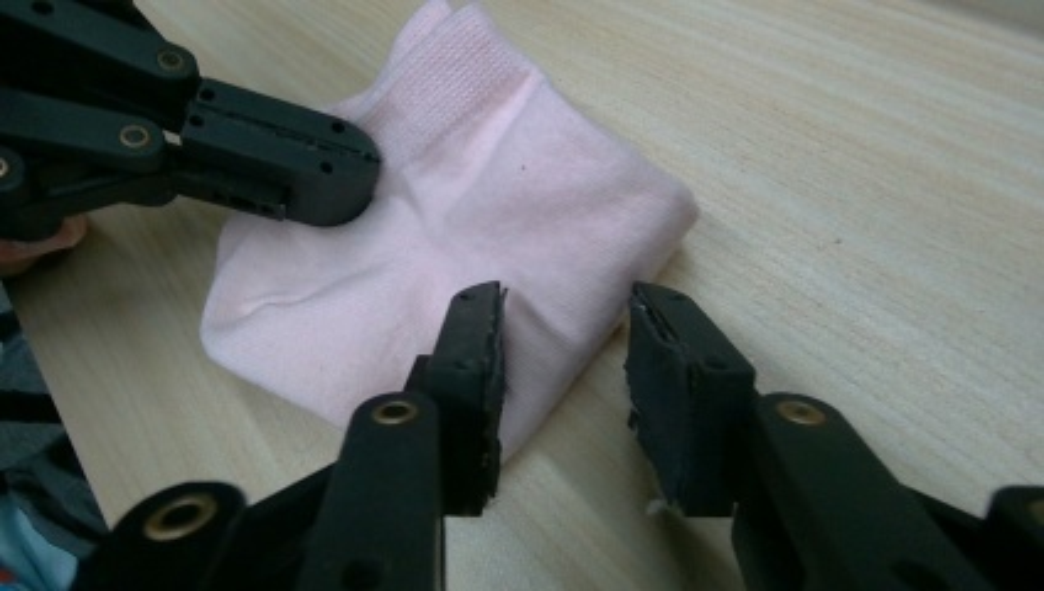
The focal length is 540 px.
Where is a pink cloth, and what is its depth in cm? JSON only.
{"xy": [520, 203], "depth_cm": 10.1}
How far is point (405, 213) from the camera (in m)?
0.122
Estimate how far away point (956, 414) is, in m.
0.095
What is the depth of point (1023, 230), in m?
0.103
